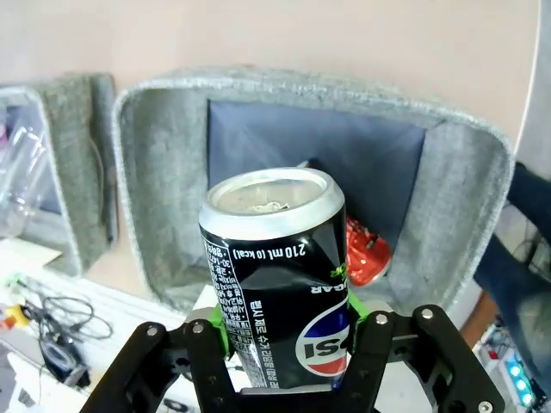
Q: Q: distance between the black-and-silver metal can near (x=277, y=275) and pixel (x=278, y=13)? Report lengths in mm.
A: 255
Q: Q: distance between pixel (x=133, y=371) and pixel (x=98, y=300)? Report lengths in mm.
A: 677
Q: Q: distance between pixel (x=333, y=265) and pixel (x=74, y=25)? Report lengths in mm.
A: 396
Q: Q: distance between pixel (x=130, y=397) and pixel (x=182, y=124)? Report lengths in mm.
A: 244
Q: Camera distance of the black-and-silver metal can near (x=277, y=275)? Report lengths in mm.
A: 99
